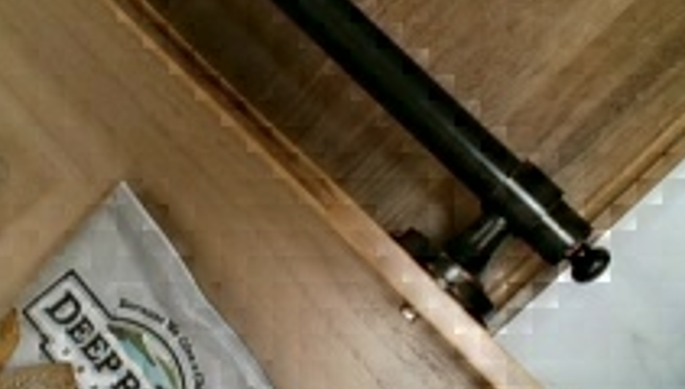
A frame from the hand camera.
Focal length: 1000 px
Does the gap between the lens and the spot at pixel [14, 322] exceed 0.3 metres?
Yes

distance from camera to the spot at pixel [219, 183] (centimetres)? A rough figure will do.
44 centimetres

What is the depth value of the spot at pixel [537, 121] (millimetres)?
454 millimetres

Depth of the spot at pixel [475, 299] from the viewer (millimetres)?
365 millimetres

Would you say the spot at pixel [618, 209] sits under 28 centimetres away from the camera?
No

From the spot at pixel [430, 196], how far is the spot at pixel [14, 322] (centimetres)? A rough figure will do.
19 centimetres

